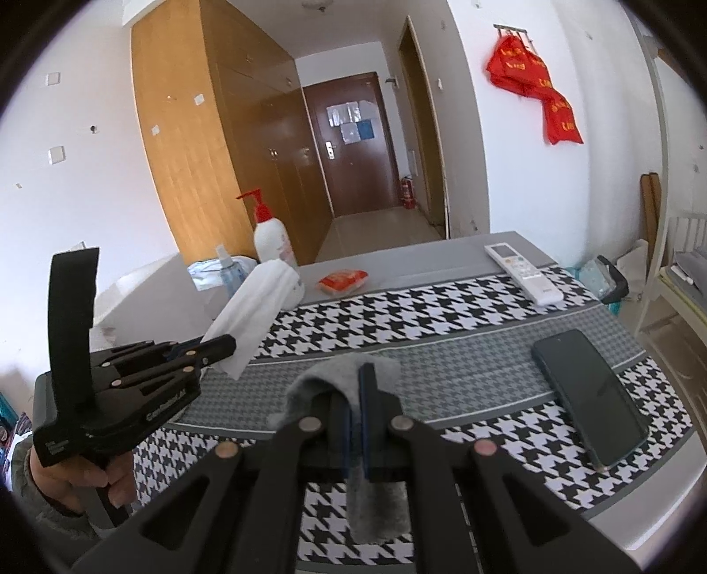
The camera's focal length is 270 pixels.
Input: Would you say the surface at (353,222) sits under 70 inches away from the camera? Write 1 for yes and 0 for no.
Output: 0
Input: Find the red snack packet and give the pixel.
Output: (343,280)
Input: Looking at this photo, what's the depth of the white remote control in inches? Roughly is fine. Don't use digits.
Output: Thirteen inches.
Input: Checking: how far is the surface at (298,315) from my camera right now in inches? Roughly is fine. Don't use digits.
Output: Sixteen inches.
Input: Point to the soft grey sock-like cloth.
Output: (349,375)
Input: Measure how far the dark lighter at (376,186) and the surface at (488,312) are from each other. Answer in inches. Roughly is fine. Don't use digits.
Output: No dark lighter visible.
